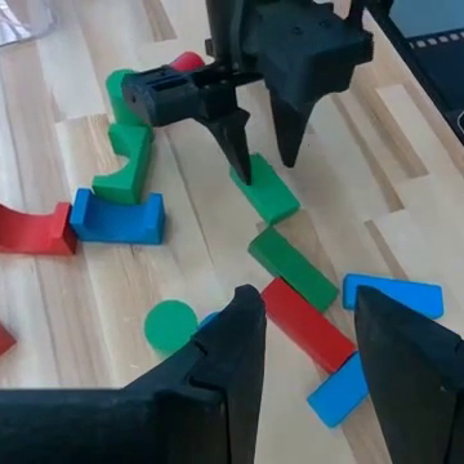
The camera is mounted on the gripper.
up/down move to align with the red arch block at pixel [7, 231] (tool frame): down by 4 centimetres
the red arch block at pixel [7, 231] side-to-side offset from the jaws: left by 20 centimetres
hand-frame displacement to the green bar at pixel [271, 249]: left by 1 centimetre, down by 6 centimetres and forward by 20 centimetres
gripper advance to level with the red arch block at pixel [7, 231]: 18 centimetres
